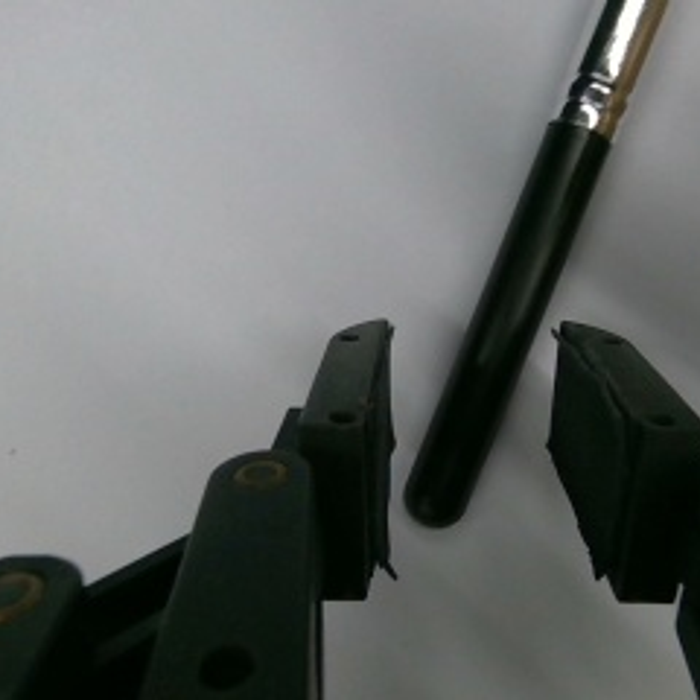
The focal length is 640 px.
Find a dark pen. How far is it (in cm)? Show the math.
Position in the image: (576, 141)
Opposite edges: (503, 246), (560, 269)
Apparent size = sqrt((560 - 503)^2 + (269 - 246)^2) = 61 px
True size: about 1.1 cm
Distance = focal length * true size / apparent size = 640 * 1.1 / 61 = 11.5 cm
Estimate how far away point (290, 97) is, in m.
0.12
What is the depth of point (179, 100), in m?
0.12
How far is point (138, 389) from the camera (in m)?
0.12
